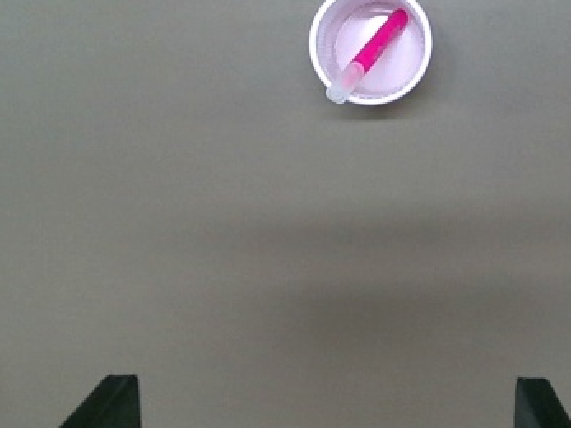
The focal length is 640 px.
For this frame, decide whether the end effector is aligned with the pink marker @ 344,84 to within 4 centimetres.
No.
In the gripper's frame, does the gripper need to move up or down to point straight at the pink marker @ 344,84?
Up.
